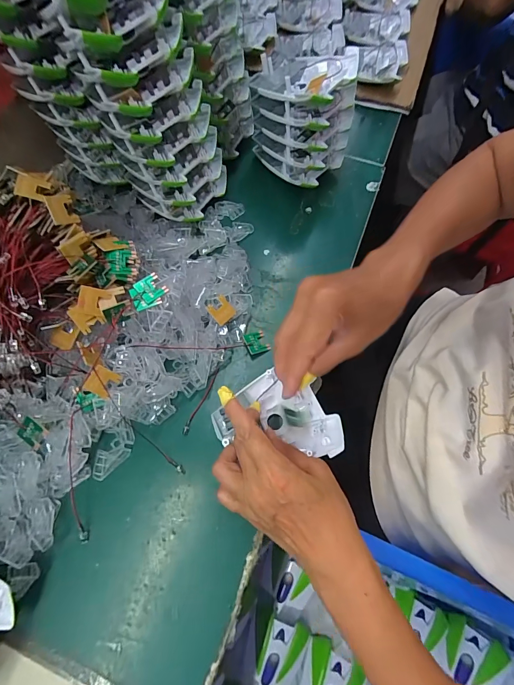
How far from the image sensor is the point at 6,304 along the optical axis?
27.7 centimetres

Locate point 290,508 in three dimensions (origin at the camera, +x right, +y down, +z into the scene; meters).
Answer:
(0.025, 0.123, 0.251)

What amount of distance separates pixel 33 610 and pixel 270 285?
369 millimetres

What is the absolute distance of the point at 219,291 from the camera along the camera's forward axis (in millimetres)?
368

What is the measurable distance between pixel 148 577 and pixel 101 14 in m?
0.465

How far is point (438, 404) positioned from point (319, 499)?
0.187 m

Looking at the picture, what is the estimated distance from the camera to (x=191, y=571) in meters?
0.291

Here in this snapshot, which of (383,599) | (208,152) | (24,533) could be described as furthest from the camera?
(208,152)

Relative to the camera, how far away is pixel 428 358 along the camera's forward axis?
39.4cm

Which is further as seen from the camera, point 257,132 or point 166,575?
point 257,132

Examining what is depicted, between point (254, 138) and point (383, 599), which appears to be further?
point (254, 138)

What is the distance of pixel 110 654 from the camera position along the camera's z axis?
266 millimetres

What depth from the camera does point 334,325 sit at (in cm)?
23.9

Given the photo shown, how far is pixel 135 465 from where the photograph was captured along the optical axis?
0.321 meters

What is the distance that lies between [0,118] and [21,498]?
397mm

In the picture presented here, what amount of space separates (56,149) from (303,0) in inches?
19.70

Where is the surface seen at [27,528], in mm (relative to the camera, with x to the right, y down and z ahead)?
(-193, 157, 286)

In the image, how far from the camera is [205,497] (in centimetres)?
31.4

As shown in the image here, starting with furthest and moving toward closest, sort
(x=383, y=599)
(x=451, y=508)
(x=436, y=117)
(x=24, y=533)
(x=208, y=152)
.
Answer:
1. (x=436, y=117)
2. (x=208, y=152)
3. (x=451, y=508)
4. (x=24, y=533)
5. (x=383, y=599)

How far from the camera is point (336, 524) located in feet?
0.829

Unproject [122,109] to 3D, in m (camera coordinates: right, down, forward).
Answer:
(-0.122, -0.210, 0.306)

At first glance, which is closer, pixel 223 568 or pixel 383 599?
pixel 383 599

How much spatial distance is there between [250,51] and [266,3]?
0.425ft
